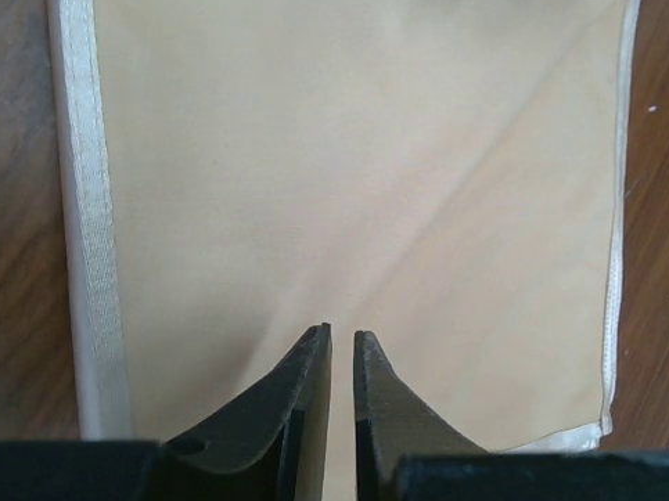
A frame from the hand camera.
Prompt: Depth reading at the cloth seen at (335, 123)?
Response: 186 mm.

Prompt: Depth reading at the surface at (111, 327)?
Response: 159 mm.

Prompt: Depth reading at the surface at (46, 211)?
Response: 152 mm.

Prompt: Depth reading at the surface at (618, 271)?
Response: 269 mm.

